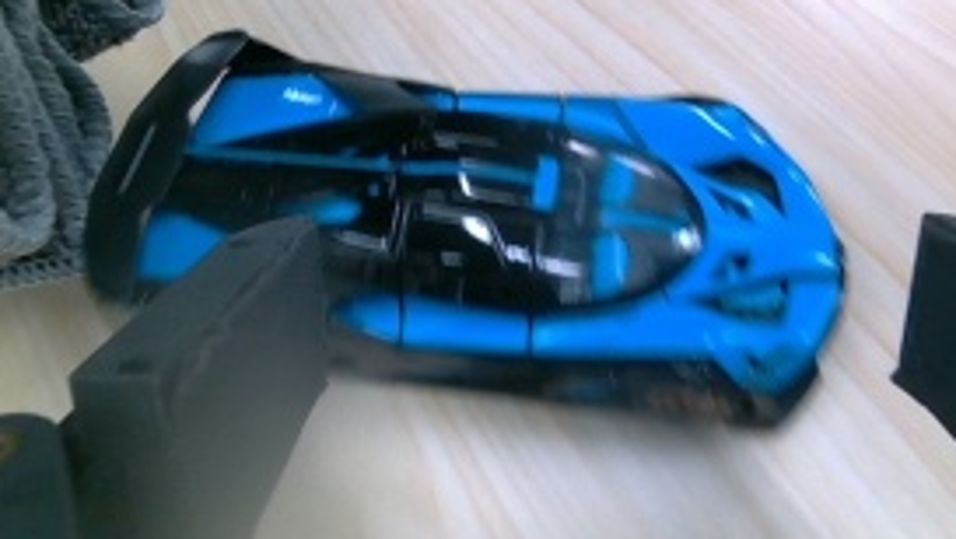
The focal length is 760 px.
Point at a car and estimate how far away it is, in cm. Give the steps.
Location: (590, 250)
Edge pixels: (104, 175), (843, 279)
Size in the image = √((843 - 104)² + (279 - 175)²) = 746 px
Physical size ≈ 15.1 cm
Distance from the camera = focal length × physical size / size in the image = 760 × 15.1 / 746 = 15.4 cm
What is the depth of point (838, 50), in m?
0.209
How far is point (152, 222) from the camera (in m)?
0.152
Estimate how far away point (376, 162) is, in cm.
15.3
